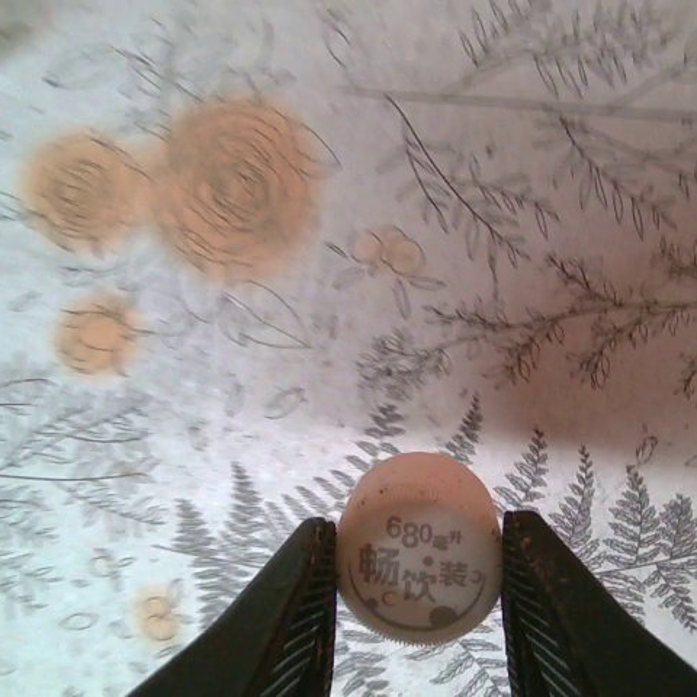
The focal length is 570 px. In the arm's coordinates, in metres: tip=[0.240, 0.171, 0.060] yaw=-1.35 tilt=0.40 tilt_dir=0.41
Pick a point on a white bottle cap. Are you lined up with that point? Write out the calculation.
White bottle cap: pixel (420, 564)
Where the gripper would land: (417, 543)
Offset right in the picture ≈ 0.001 m
Offset up in the picture ≈ -0.001 m
Picture right, in the arm's axes = (cos(yaw), sin(yaw)) = (cos(-1.35), sin(-1.35)) = (0.219, -0.976)
Picture up, in the arm's axes = (-sin(yaw), cos(yaw)) = (0.976, 0.219)
Move = offset right * picture right + offset up * picture up = 0.001 * (0.219, -0.976) + (-0.001) * (0.976, 0.219) = (-0.001, -0.001) m
Target = tip + move = (0.240, 0.171) + (-0.001, -0.001) = (0.239, 0.170) m
Distance to move = sqrt((-0.001)^2 + (-0.001)^2) = 0.001 m
Lined up (within 0.02 m)? 0.001 < 0.02, so yes
